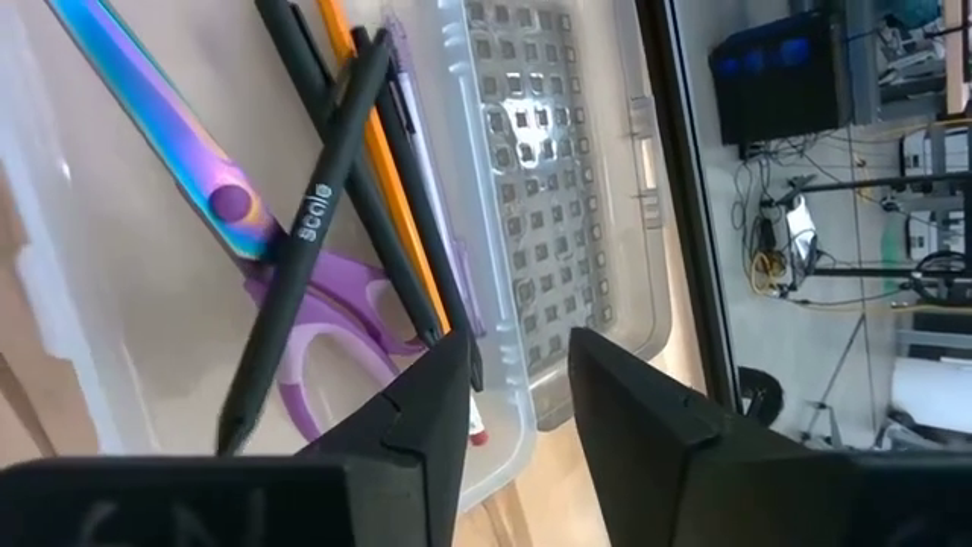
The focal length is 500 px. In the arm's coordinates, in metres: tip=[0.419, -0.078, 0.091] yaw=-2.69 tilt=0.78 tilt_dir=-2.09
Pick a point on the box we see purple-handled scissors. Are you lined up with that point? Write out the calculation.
Box we see purple-handled scissors: at (331, 316)
Where the gripper would land if it went straight down: (367, 334)
Gap right in the image ≈ -0.015 m
Gap up in the image ≈ 0.006 m
Image right, in the arm's axes = (cos(yaw), sin(yaw)) = (cos(-2.69), sin(-2.69)) = (-0.900, -0.436)
Image up, in the arm's axes = (-sin(yaw), cos(yaw)) = (0.436, -0.900)
Move = gap right × image right + gap up × image up = -0.015 × (-0.900, -0.436) + 0.006 × (0.436, -0.900) = (0.016, 0.001) m
New position = tip + move = (0.419, -0.078) + (0.016, 0.001) = (0.435, -0.077) m
Distance to move = √(0.016² + 0.001²) = 0.016 m
Lined up (within 0.02 m)? 0.016 < 0.02, so yes
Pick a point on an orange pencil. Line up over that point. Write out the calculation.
Orange pencil: at (380, 167)
Where the gripper would land if it went straight down: (367, 334)
Gap right in the image ≈ 0.004 m
Gap up in the image ≈ 0.059 m
Image right, in the arm's axes = (cos(yaw), sin(yaw)) = (cos(-2.69), sin(-2.69)) = (-0.900, -0.436)
Image up, in the arm's axes = (-sin(yaw), cos(yaw)) = (0.436, -0.900)
Move = gap right × image right + gap up × image up = 0.004 × (-0.900, -0.436) + 0.059 × (0.436, -0.900) = (0.022, -0.055) m
New position = tip + move = (0.419, -0.078) + (0.022, -0.055) = (0.441, -0.133) m
Distance to move = √(0.022² + (-0.055)²) = 0.059 m
Lined up to begin with (within 0.02 m)? 0.059 ≥ 0.02, so no
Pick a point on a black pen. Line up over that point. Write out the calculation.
Black pen: at (312, 228)
Where the gripper would land if it went straight down: (367, 334)
Gap right in the image ≈ -0.026 m
Gap up in the image ≈ 0.033 m
Image right, in the arm's axes = (cos(yaw), sin(yaw)) = (cos(-2.69), sin(-2.69)) = (-0.900, -0.436)
Image up, in the arm's axes = (-sin(yaw), cos(yaw)) = (0.436, -0.900)
Move = gap right × image right + gap up × image up = -0.026 × (-0.900, -0.436) + 0.033 × (0.436, -0.900) = (0.038, -0.018) m
New position = tip + move = (0.419, -0.078) + (0.038, -0.018) = (0.457, -0.096) m
Distance to move = √(0.038² + (-0.018)²) = 0.042 m
Lined up to begin with (within 0.02 m)? 0.042 ≥ 0.02, so no
